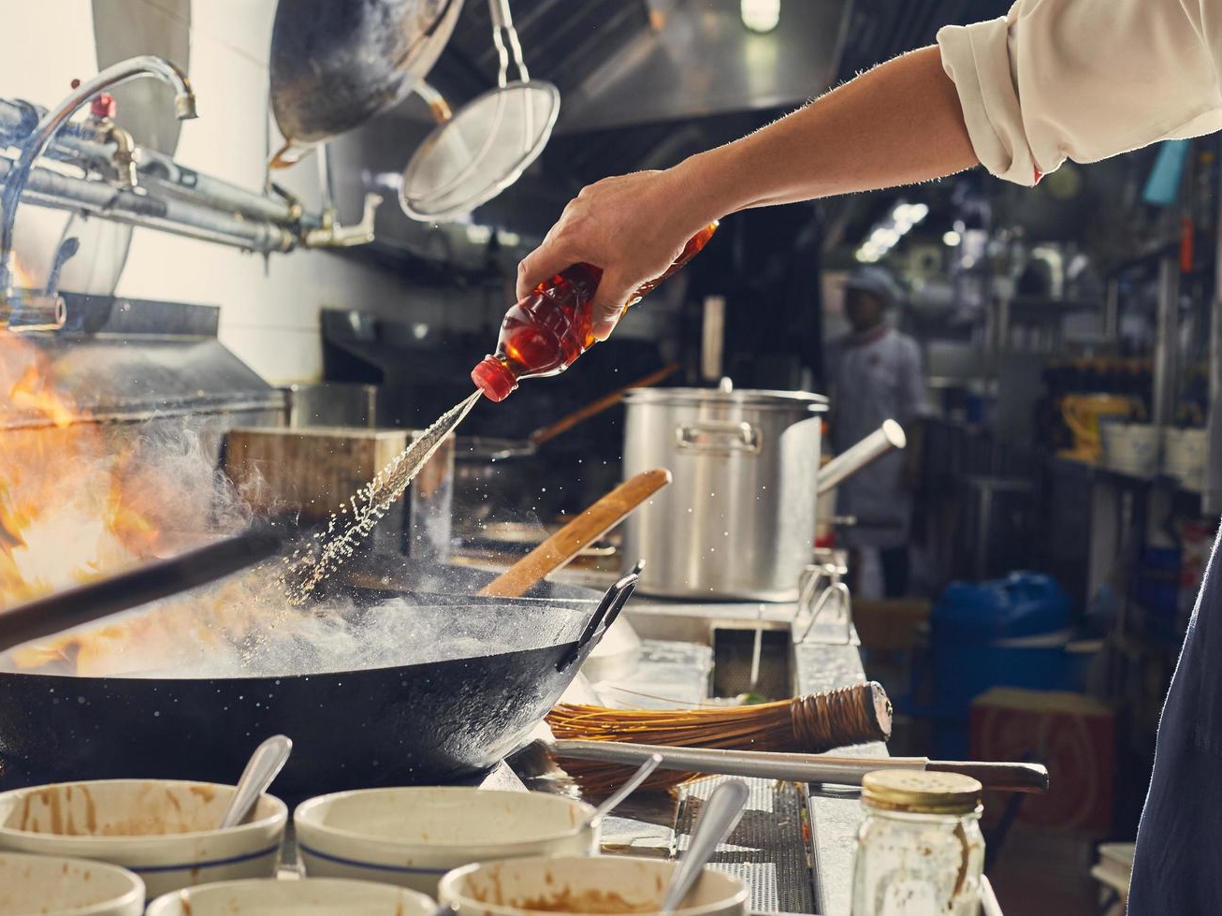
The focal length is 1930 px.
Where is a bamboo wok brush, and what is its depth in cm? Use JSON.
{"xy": [722, 731], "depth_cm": 143.8}
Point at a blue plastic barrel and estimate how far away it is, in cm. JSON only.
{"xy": [995, 647], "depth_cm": 455.5}
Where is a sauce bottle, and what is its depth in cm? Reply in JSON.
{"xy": [556, 324], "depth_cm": 135.1}
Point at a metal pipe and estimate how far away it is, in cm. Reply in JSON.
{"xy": [59, 122], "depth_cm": 177.1}
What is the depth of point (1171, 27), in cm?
126.8
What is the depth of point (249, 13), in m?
2.706
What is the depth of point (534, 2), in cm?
316.1
